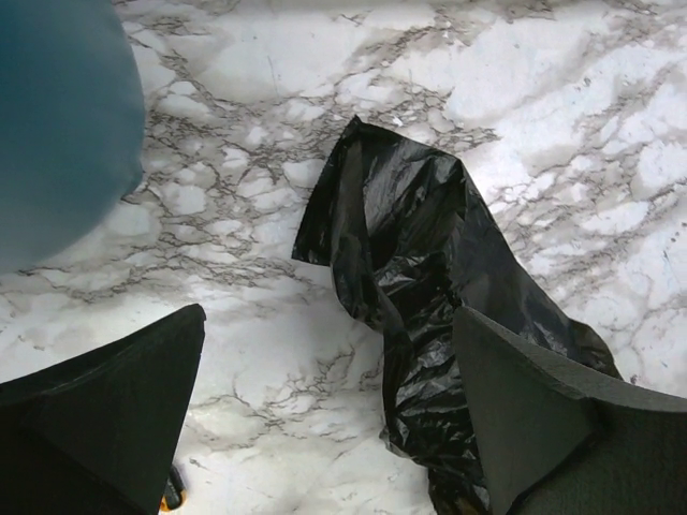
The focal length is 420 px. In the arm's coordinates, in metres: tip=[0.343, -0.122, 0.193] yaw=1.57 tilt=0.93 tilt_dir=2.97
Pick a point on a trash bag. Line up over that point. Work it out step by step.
Trash bag: pixel (382, 199)
Going straight down, the gripper lands at: (286, 296)
Error right in the image: about 0.075 m
Error up in the image: about 0.077 m
Image right, in the arm's axes = (cos(yaw), sin(yaw)) = (cos(1.57), sin(1.57)) = (0.001, 1.000)
Image up, in the arm's axes = (-sin(yaw), cos(yaw)) = (-1.000, 0.001)
Move = error right * image right + error up * image up = 0.075 * (0.001, 1.000) + 0.077 * (-1.000, 0.001) = (-0.077, 0.075) m
New position = tip + move = (0.343, -0.122) + (-0.077, 0.075) = (0.266, -0.047) m
Length of the move = sqrt((-0.077)^2 + 0.075^2) = 0.107 m
Already lined up (within 0.02 m)? 0.107 >= 0.02, so no
